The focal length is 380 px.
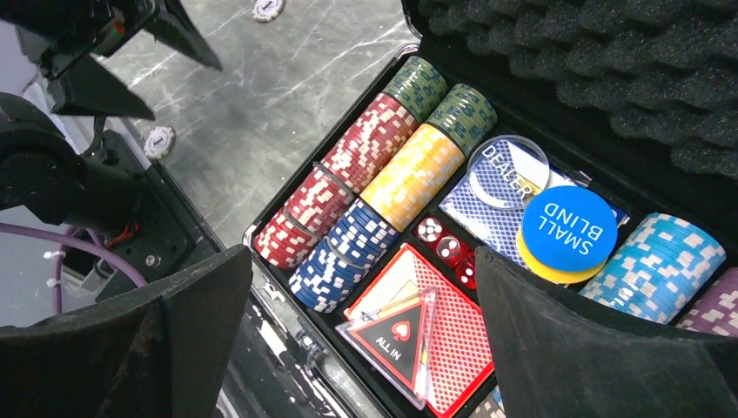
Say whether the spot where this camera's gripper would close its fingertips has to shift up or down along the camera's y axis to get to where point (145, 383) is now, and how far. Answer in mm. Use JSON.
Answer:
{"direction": "down", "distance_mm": 20}

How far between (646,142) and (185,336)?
0.24m

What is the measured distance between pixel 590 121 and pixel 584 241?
0.235 ft

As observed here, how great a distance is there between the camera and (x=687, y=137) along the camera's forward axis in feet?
0.62

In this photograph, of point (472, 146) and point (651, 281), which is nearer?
point (651, 281)

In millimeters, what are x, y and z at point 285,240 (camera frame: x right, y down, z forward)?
(-64, 24, 266)

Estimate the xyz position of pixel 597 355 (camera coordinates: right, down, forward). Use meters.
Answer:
(0.039, 0.026, 0.066)

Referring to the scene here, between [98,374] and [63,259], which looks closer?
[98,374]

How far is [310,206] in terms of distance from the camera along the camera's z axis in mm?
266

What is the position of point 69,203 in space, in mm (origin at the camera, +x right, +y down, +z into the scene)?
(-251, -3, 306)

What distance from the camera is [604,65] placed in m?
0.19

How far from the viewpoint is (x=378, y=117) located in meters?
0.27

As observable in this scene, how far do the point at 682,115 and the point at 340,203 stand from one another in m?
0.20

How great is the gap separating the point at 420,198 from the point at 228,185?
7.85 inches

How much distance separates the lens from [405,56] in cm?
29.1

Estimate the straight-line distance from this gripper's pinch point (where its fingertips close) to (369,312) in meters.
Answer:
0.11

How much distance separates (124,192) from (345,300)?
9.69 inches

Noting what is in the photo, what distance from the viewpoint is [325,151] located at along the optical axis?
29.7 centimetres

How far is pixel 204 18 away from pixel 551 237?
0.44m

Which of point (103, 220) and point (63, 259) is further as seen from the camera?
point (63, 259)

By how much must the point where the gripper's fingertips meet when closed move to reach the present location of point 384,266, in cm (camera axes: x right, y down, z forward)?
(1.1, 2.2, 11.0)

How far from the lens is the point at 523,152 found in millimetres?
242

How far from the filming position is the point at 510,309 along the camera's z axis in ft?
0.36

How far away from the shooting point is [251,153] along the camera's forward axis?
0.36 m

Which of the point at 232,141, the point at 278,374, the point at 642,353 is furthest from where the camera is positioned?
the point at 232,141

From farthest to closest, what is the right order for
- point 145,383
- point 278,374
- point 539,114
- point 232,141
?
1. point 232,141
2. point 278,374
3. point 539,114
4. point 145,383

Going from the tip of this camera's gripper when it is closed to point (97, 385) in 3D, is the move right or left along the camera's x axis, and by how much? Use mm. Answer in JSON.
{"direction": "left", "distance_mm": 45}
